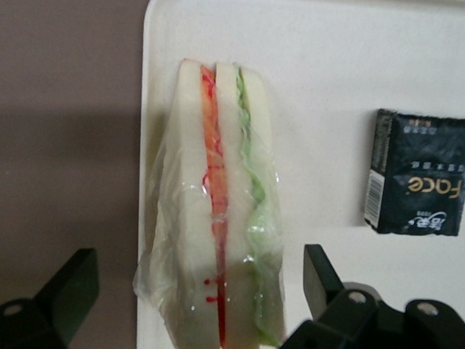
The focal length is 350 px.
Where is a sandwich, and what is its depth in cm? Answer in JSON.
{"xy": [217, 252], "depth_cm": 14.7}
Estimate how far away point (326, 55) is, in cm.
22.0
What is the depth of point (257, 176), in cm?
16.9
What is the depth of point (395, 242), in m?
0.244
